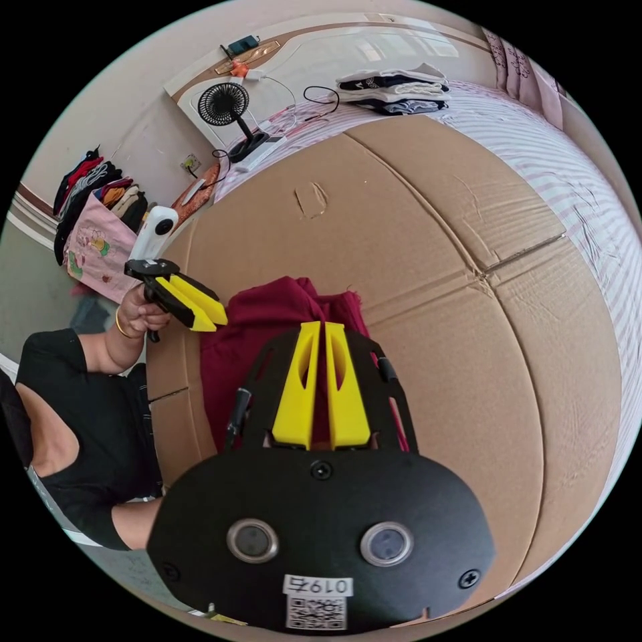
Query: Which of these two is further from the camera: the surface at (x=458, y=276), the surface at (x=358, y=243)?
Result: The surface at (x=358, y=243)
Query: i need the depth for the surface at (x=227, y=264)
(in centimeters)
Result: 34.1 cm
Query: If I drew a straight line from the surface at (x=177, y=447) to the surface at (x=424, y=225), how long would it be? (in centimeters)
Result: 62.6 cm
